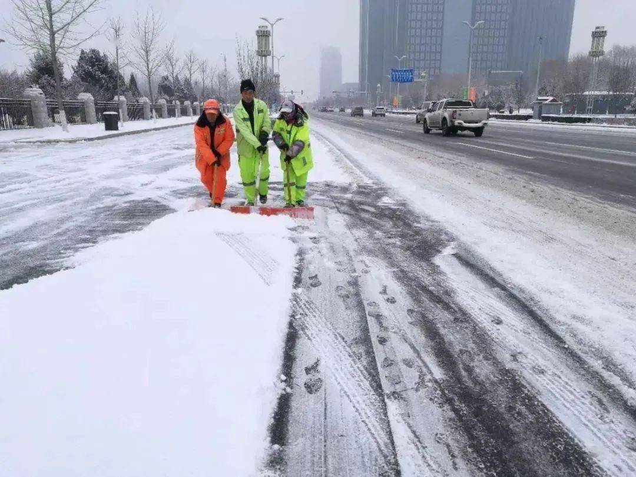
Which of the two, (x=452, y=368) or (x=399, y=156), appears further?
(x=399, y=156)

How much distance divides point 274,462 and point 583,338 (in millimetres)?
2120

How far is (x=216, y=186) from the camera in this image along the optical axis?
20.3ft

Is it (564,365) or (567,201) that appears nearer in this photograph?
(564,365)

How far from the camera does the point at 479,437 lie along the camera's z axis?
2.02 metres

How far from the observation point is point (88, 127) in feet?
83.2

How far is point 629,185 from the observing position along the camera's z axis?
8016 mm

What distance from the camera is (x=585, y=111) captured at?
2584 inches

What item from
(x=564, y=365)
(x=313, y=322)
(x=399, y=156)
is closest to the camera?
(x=564, y=365)

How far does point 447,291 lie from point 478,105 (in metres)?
68.6

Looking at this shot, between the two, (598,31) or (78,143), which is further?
(598,31)

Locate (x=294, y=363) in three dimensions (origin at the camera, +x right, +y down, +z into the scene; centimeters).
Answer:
(-14, 73, 257)

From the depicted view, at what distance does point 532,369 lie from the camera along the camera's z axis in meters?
2.52

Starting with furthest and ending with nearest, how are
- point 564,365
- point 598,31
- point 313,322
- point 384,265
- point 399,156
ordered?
point 598,31 > point 399,156 > point 384,265 > point 313,322 > point 564,365

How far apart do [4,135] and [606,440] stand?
78.6 feet

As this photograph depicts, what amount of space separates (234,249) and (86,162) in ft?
31.0

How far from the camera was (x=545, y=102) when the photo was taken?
42406 millimetres

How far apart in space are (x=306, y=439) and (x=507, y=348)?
1440mm

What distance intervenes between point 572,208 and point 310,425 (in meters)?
5.74

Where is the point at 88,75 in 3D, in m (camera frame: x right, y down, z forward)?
(-21.75, -15.50, 42.00)

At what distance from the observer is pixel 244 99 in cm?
597

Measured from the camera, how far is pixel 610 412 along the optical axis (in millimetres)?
2162

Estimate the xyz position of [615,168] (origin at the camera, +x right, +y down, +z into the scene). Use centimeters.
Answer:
(682, -162, 1016)
